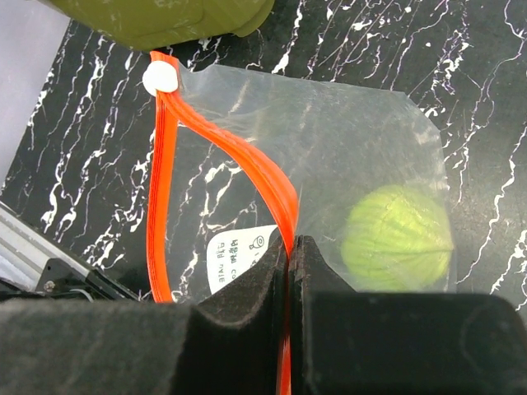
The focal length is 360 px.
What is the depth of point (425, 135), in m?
0.37
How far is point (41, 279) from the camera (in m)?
0.51
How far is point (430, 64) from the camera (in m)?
0.38
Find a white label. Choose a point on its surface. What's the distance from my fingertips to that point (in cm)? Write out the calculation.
Where the fingertips would meet: pixel (291, 242), depth ≈ 14.9 cm
White label: pixel (244, 254), depth ≈ 42.3 cm
Ahead = object depth − fingertip depth = 42.3 − 14.9 = 27.4 cm
Right of the fingertips ≈ -7.1 cm
Down from the fingertips ≈ 4.6 cm
Total distance = √(ahead² + right² + down²) = √(27.4² + (-7.1)² + 4.6²) = 28.7 cm
